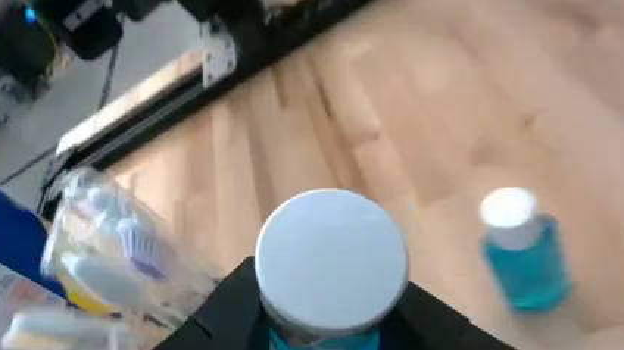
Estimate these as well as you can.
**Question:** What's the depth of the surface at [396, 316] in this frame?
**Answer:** Roughly 8.0 centimeters.

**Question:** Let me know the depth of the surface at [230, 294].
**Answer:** Close to 8.3 centimeters.

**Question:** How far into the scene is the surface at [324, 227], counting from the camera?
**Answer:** Depth: 8.3 centimeters.

